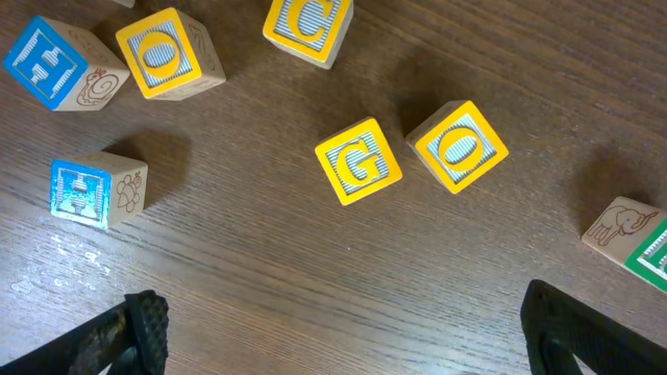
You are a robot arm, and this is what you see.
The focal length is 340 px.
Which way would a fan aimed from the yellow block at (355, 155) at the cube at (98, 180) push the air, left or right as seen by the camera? left
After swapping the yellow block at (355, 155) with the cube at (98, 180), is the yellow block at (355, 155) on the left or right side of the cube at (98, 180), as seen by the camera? left
